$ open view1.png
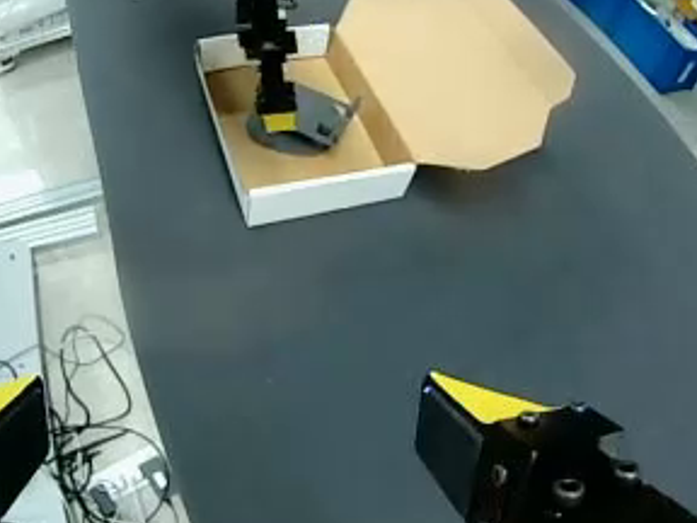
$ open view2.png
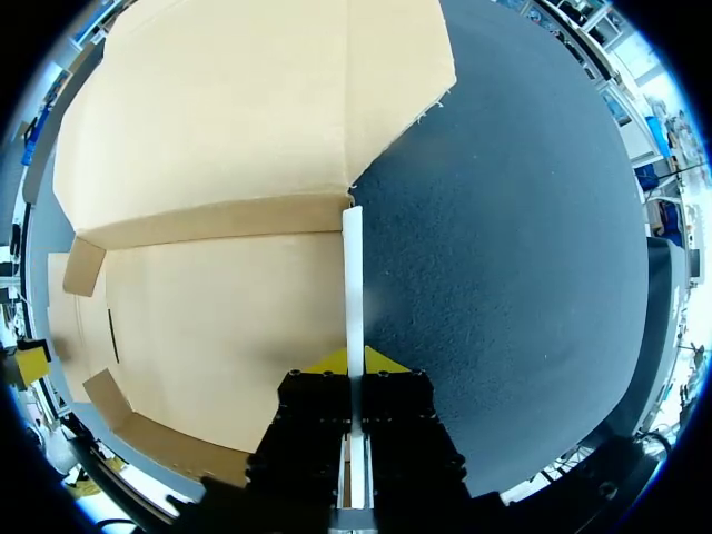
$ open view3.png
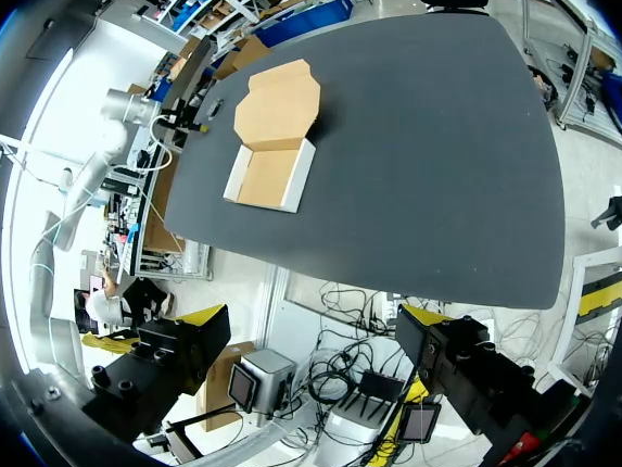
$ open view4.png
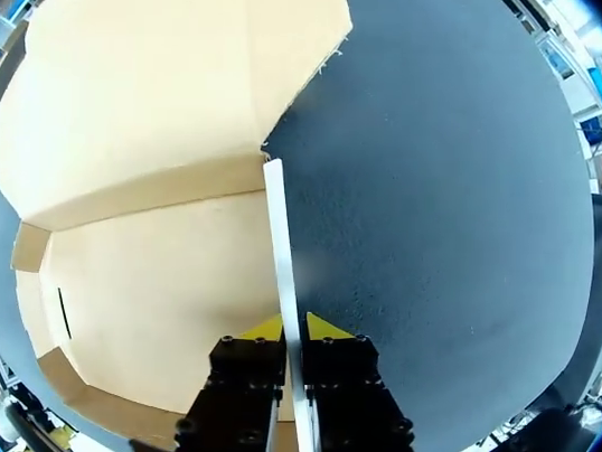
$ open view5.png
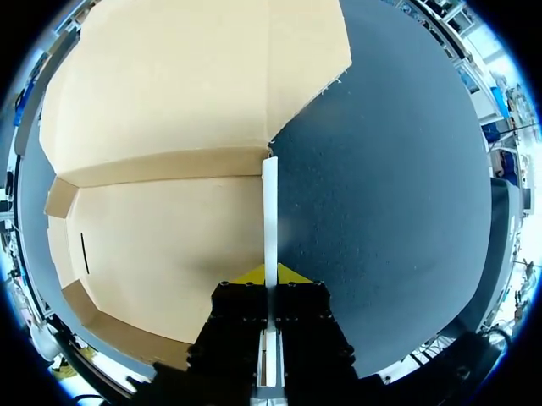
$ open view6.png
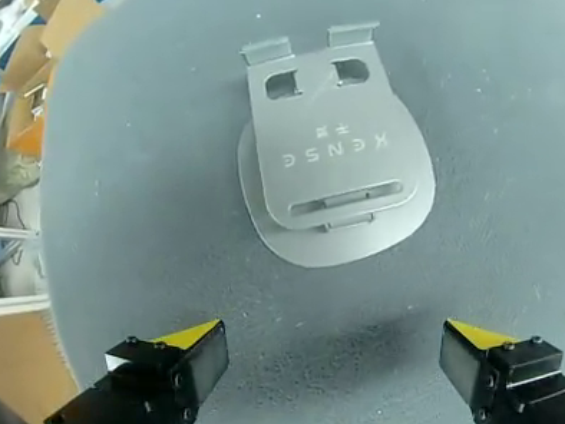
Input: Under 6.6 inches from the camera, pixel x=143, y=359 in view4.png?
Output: Yes.
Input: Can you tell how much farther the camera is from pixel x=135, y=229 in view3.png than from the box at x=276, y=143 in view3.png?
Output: ~26.9 inches.
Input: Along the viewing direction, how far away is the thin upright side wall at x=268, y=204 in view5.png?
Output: ~3.0 inches.
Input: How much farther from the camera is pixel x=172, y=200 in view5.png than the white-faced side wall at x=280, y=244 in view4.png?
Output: 1.0 inches.
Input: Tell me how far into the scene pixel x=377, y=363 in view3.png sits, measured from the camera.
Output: ~35.3 inches.
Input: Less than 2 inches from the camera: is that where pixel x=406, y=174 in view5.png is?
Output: No.
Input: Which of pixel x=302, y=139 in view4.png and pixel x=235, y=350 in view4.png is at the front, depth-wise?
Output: Pixel x=235, y=350 in view4.png.
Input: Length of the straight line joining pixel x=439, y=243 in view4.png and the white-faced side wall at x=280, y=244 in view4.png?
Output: ~3.7 inches.
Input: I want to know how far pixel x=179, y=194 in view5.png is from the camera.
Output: ~4.1 inches.
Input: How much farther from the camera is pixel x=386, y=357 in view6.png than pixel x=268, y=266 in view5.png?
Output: 1.6 inches.
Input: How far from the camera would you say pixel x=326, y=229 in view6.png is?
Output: ~5.1 inches.
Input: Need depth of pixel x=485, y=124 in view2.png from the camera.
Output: ~4.6 inches.
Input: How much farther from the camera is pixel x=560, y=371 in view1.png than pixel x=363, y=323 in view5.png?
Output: 10.6 inches.
